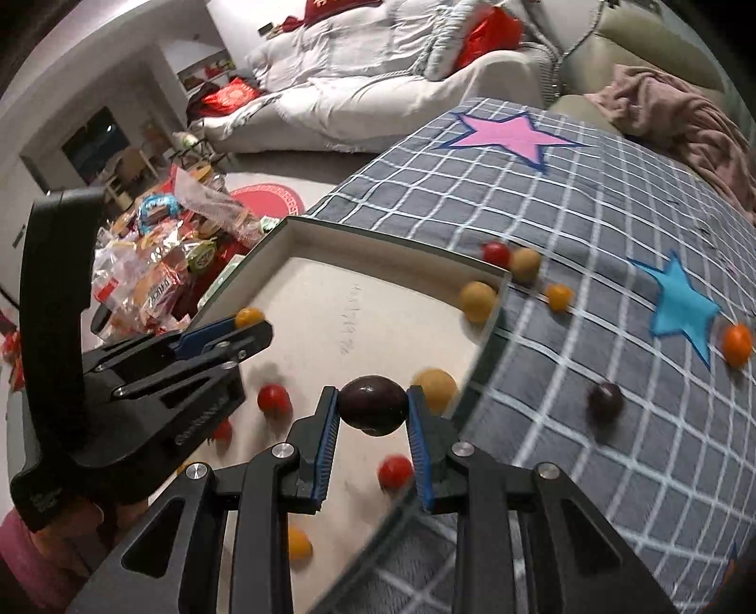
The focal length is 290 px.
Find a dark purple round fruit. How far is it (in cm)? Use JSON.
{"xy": [373, 404], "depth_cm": 10.6}
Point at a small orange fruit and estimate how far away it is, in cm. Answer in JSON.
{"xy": [560, 295], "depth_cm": 17.2}
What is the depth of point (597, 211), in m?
0.217
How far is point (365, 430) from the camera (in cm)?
11.2
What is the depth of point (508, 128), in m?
0.344
